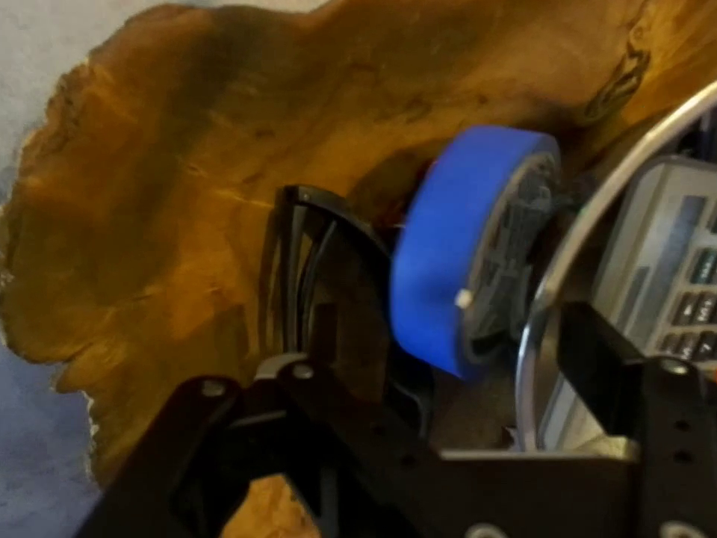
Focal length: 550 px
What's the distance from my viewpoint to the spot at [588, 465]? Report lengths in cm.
9.4 cm
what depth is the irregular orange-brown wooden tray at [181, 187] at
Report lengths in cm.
18.0 cm
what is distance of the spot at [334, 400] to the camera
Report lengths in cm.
10.7 cm
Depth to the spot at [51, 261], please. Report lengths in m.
0.155 m
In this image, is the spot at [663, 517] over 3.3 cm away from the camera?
yes
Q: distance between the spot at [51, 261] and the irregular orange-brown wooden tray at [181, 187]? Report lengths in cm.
4.6 cm
